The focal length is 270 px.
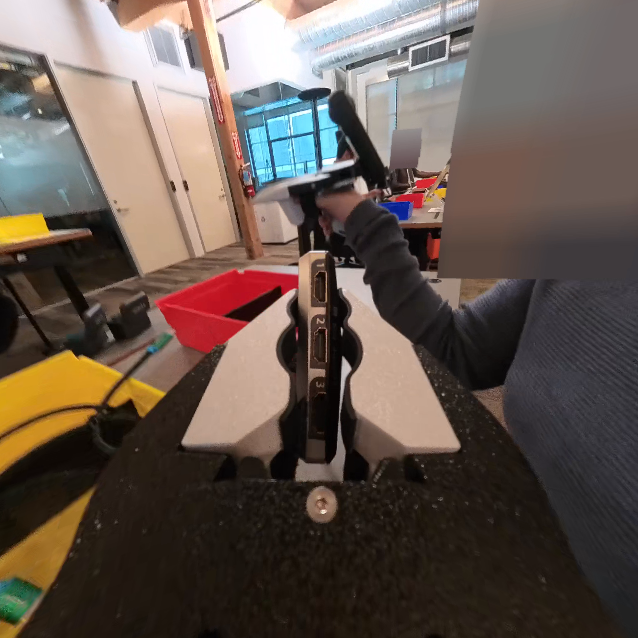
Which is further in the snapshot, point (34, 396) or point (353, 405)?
point (34, 396)

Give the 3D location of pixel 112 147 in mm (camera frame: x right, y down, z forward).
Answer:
(-2631, -2183, 3411)

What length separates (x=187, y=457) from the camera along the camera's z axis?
6.1 cm

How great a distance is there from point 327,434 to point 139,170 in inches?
192.21

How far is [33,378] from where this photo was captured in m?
0.340

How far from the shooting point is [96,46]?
10.204 feet

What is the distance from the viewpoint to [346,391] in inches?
3.03

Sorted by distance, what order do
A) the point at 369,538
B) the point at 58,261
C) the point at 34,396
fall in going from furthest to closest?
the point at 58,261 → the point at 34,396 → the point at 369,538

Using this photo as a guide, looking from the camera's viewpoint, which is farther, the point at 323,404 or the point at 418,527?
the point at 323,404

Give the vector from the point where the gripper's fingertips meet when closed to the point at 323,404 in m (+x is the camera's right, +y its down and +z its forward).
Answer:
(0.002, 0.052, -0.037)

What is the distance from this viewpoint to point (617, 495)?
0.487 ft

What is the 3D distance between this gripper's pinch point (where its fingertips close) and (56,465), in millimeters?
316

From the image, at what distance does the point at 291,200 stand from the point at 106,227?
13.950 feet

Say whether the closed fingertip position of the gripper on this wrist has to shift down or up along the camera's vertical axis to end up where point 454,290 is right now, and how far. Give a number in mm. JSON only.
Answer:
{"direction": "up", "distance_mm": 56}

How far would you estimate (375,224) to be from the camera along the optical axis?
1.179 feet

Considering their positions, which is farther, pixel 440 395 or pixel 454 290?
pixel 454 290

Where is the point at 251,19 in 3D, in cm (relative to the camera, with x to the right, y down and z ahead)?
(-98.0, -431.6, 386.1)

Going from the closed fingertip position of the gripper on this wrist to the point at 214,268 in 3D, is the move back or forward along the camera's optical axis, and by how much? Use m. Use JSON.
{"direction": "forward", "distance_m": 3.687}

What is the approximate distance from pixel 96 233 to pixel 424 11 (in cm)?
536.1

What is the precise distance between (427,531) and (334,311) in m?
0.085

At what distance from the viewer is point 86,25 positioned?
300.9 centimetres

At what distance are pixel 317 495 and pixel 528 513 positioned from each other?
0.041 m

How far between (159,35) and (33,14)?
1.477m

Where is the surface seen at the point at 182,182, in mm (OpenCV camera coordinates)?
(-2175, -2170, 4269)

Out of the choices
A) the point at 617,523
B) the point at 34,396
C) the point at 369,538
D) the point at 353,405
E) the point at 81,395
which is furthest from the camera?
the point at 81,395

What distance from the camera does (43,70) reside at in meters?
2.814

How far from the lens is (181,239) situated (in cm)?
443.4
